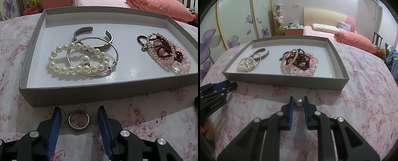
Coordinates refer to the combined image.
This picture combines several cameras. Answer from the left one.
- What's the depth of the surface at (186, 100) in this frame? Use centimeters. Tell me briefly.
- In camera coordinates, the surface at (186, 100) has a depth of 15.3 cm.
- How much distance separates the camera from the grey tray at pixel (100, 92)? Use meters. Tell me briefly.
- The range from the camera to the grey tray at pixel (100, 92) is 0.121 m.
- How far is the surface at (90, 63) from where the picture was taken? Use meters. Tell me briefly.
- In camera coordinates, the surface at (90, 63) has a depth of 0.174 m.
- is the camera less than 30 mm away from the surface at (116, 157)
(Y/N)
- N
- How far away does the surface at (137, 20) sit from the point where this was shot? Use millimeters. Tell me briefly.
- The range from the camera to the surface at (137, 20) is 278 mm.
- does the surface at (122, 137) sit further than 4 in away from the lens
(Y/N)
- N
